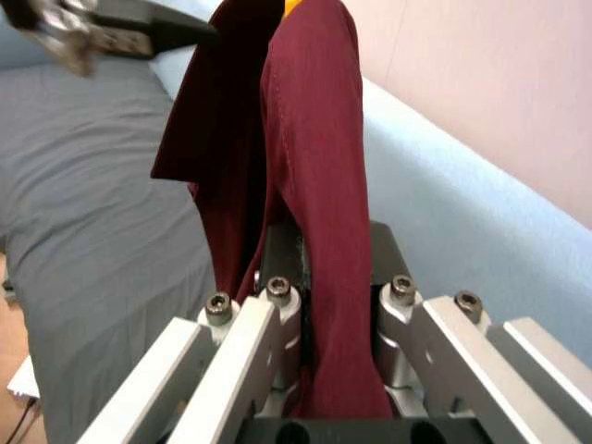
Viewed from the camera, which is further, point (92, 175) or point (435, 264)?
point (92, 175)

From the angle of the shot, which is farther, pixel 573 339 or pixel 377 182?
pixel 377 182

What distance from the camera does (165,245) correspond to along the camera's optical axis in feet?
2.394

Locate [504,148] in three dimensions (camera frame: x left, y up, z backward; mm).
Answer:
(-392, 103, -552)

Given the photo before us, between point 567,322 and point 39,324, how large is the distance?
91.2 centimetres

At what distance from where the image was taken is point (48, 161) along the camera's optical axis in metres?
0.829

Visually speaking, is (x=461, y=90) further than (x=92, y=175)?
No

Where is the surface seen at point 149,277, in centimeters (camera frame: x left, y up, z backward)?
(31.9, -9.2, -66.5)

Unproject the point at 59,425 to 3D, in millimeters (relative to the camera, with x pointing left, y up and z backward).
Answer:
(380, -247, -485)

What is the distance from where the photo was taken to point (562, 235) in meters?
0.450

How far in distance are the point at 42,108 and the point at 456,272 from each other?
123.8cm

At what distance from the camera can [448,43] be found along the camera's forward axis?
579 mm

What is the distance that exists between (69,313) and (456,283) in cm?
74.7

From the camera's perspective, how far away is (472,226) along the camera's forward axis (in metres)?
0.520

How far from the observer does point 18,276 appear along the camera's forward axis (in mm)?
640

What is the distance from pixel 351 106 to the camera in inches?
4.23

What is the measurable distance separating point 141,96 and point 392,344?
4.168 feet

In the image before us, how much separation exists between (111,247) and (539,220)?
0.842 m

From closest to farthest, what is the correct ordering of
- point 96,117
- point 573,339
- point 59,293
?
1. point 573,339
2. point 59,293
3. point 96,117

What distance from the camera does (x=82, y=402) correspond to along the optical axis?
0.501 m

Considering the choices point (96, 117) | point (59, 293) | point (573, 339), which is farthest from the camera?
point (96, 117)

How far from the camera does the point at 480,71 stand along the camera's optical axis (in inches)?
21.70

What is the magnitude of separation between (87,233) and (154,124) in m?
0.432
